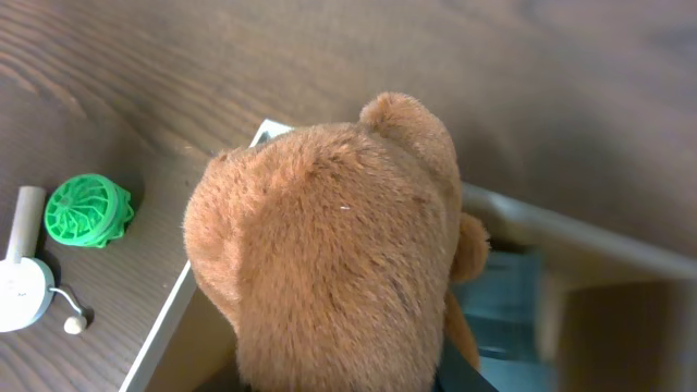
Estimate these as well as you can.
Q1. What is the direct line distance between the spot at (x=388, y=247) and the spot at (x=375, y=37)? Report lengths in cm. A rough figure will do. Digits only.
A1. 27

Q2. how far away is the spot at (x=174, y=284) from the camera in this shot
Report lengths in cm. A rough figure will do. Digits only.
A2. 25

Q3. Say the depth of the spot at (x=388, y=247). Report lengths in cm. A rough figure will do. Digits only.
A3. 6

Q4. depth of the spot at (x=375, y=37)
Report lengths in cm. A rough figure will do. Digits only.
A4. 30

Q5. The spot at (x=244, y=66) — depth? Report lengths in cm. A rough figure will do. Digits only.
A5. 30

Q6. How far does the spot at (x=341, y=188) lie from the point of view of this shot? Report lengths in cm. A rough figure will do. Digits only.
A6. 7

